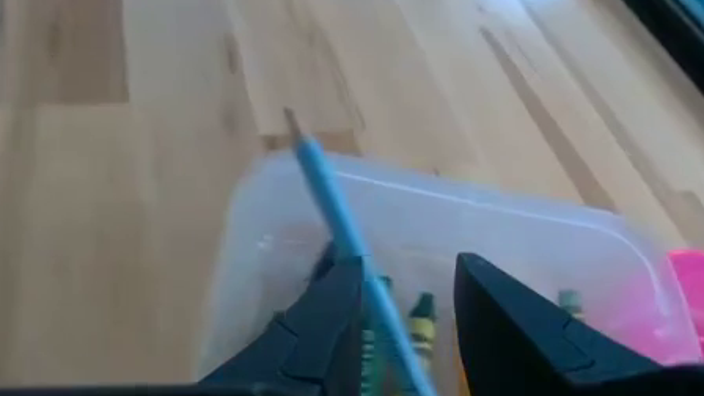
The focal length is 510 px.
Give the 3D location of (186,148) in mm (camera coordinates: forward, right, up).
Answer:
(182, -59, 18)

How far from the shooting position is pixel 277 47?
0.22 meters

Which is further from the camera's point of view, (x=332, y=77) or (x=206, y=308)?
(x=332, y=77)

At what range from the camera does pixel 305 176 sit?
136 mm

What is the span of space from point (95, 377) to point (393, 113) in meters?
0.15

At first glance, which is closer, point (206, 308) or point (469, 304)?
point (469, 304)

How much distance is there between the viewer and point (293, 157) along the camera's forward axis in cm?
14.8

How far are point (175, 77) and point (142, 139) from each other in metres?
0.03

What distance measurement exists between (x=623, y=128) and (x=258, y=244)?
0.20 meters

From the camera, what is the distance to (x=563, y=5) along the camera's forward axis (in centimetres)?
32.1

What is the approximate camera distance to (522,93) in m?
0.26

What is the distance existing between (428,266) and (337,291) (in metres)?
0.09

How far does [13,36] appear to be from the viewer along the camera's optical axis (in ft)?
0.62

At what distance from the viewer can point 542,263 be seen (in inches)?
6.82

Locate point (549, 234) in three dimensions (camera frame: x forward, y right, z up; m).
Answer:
(0.163, 0.063, -0.012)

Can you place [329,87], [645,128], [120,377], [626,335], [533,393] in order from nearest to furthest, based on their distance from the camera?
[533,393], [120,377], [626,335], [329,87], [645,128]

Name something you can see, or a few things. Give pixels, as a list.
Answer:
- light-blue pen (349,244)

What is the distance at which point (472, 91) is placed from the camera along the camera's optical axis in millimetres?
245
